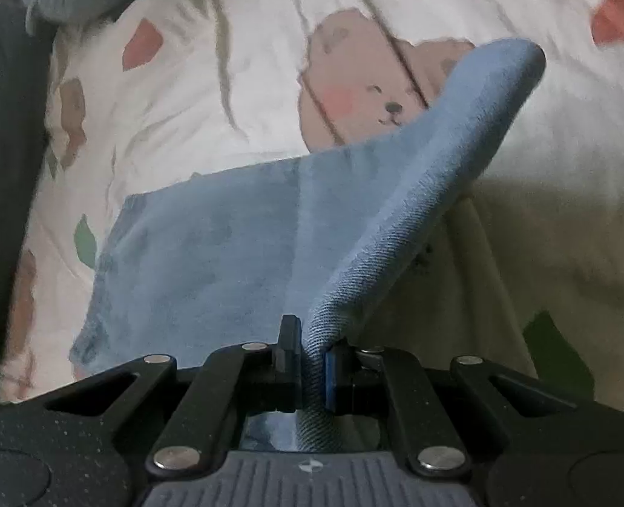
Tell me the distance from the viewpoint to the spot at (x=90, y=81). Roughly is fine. 58 cm
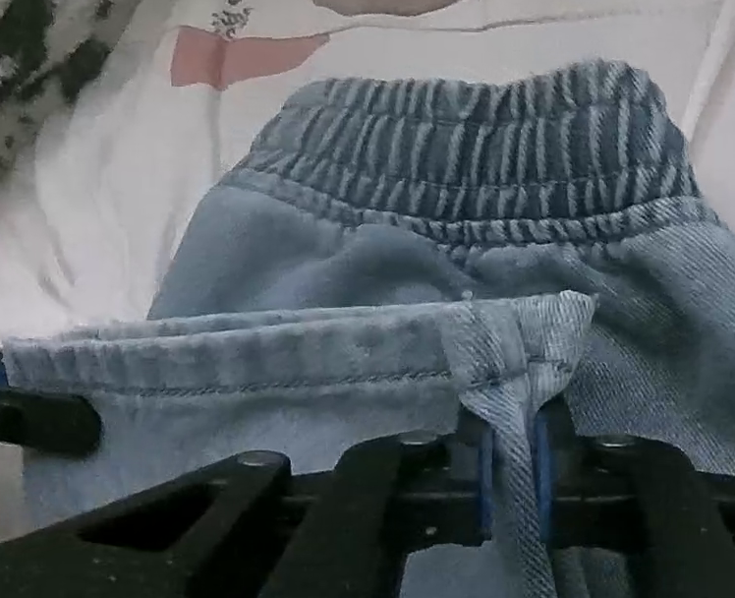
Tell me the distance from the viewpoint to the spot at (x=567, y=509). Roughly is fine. 9 cm
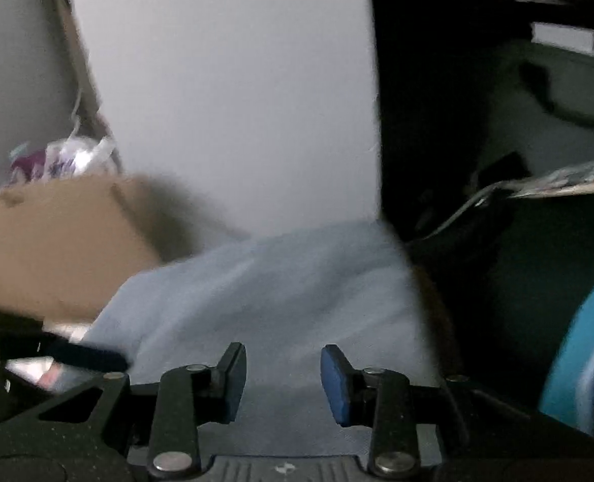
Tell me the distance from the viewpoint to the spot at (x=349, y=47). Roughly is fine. 27 cm
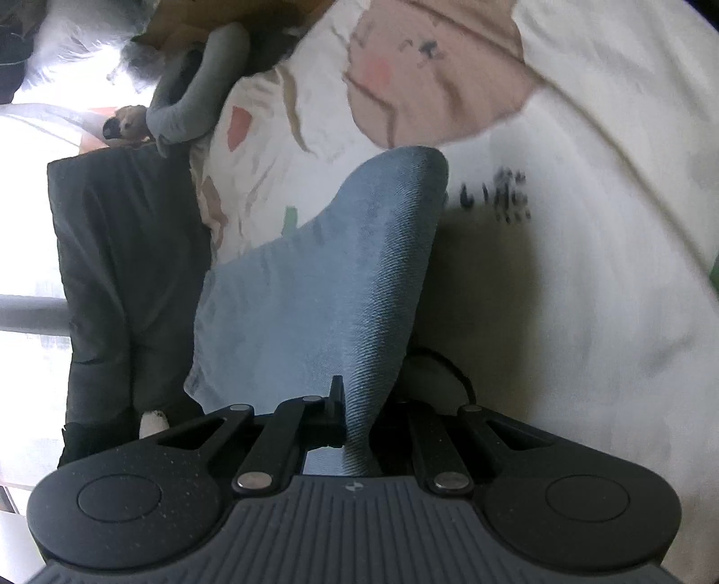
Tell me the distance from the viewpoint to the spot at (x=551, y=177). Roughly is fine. 12 cm
